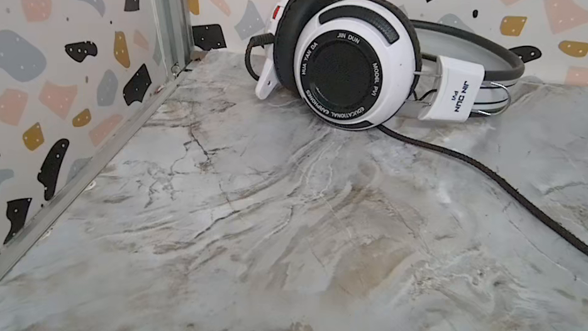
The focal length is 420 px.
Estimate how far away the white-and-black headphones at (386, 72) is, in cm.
34.3
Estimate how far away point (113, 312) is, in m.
0.247
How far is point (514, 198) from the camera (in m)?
0.293
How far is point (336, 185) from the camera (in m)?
0.316
